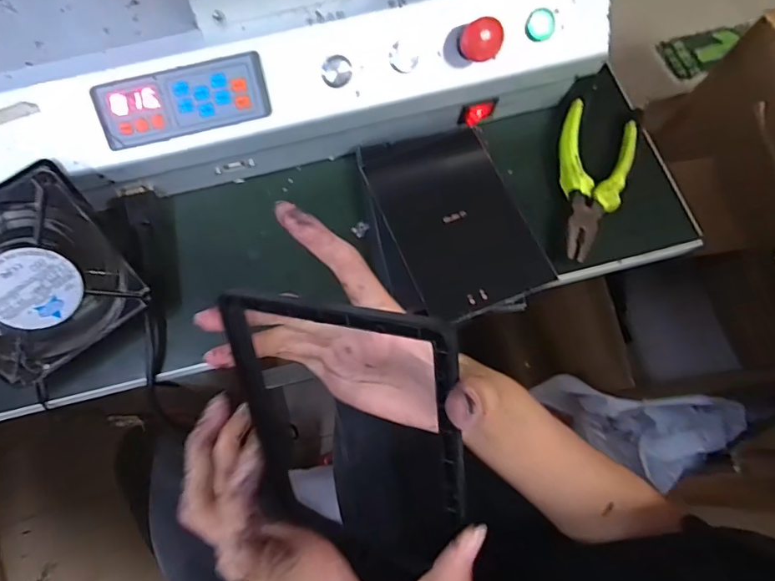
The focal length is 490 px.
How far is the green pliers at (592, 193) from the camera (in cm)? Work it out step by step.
Edges: (626, 122), (581, 263)
Real span parallel to the image plane ≈ 12.1 cm
Apparent span = √((626 - 581)² + (263 - 122)²) = 148 px
Depth = focal length · real span / apparent span = 490 · 12.1 / 148 = 40.1 cm
